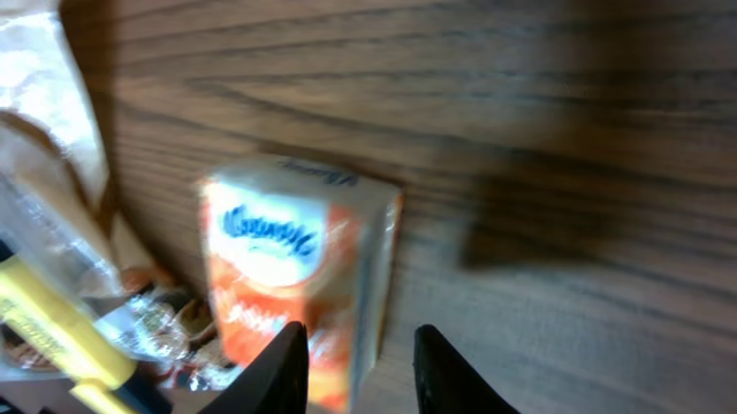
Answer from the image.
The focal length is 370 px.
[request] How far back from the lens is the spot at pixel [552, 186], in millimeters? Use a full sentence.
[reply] Along the camera's viewing axis, the spot at pixel [552, 186] is 87mm out.
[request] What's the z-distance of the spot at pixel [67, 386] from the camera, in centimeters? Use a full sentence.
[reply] Relative to the camera, the spot at pixel [67, 386] sits at a depth of 33.0cm.
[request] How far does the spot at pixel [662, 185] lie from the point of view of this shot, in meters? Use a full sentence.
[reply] In this image, the depth of the spot at pixel [662, 185] is roughly 0.078m.
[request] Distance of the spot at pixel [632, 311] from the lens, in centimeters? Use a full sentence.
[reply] Along the camera's viewing axis, the spot at pixel [632, 311] is 9.0cm out.
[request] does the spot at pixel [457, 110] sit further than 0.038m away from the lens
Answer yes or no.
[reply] Yes.
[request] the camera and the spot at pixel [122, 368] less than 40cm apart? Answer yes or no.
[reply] Yes.
